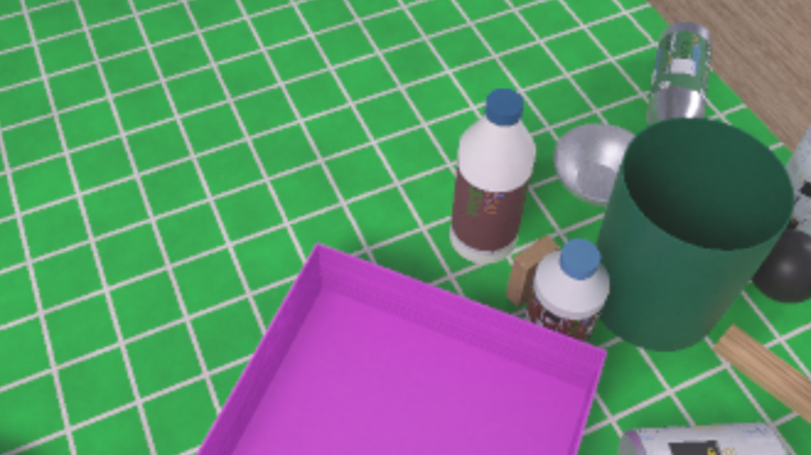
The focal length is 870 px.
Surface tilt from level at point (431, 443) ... 0 deg
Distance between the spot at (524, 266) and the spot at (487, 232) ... 5.3 cm
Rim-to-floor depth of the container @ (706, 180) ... 16.8 cm
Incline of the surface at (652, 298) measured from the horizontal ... 88 deg
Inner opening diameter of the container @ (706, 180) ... 12.6 cm
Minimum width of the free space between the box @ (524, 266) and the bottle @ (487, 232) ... 3.0 cm
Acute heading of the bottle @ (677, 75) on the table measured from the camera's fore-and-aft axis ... 15 deg
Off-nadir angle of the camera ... 34 deg
